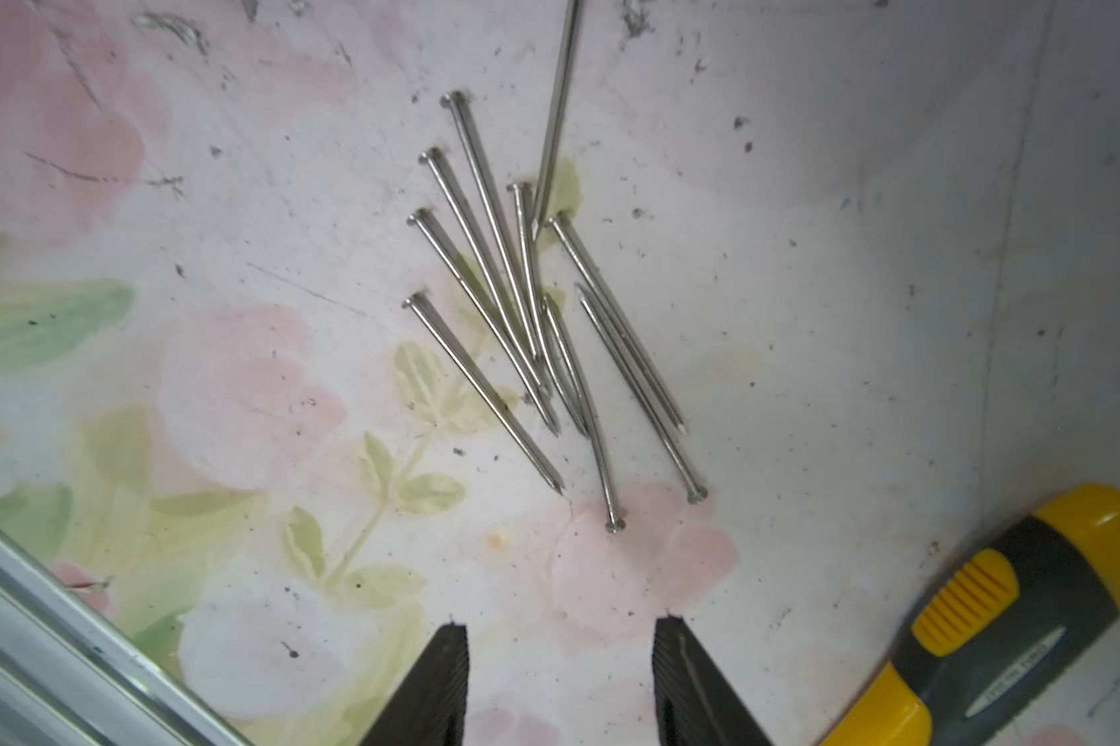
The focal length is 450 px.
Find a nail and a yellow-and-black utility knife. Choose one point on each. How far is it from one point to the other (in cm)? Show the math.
Nail: at (418, 301), depth ≈ 13.5 cm
Yellow-and-black utility knife: at (1017, 613), depth ≈ 13.1 cm
Gap in the image plane ≈ 19.7 cm
Depth gap = 13.5 - 13.1 = 0.4 cm
Distance = √(gap in the image plane² + depth gap²) = √(19.7² + 0.4²) = 19.7 cm
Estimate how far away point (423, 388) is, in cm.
14.4
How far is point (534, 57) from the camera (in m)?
0.122
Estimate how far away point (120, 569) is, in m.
0.165
